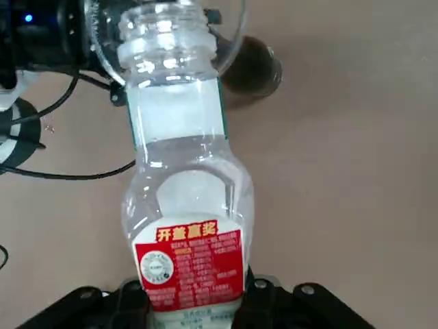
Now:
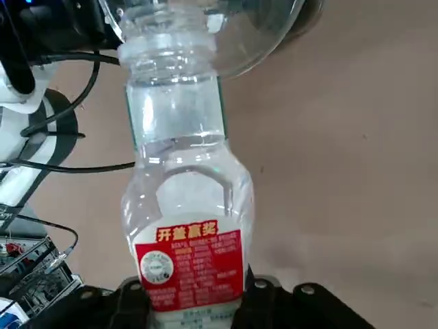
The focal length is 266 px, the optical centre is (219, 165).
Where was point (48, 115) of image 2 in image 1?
[14, 118]
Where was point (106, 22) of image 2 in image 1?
[91, 49]
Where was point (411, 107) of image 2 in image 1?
[346, 172]
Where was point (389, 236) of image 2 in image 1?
hidden
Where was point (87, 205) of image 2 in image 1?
[27, 233]
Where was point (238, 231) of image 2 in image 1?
moved
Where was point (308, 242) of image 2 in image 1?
hidden
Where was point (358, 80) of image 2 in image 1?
[305, 143]
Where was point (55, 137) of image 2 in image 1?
[15, 141]
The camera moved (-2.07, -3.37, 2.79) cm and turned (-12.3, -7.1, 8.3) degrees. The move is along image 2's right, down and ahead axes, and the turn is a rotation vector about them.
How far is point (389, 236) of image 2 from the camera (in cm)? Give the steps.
Match in image 1: hidden, so can't triangulate
Depth ≈ 53.4 cm
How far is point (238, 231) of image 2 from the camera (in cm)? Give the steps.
Match in image 1: it moved, so can't triangulate
Depth ≈ 10.2 cm
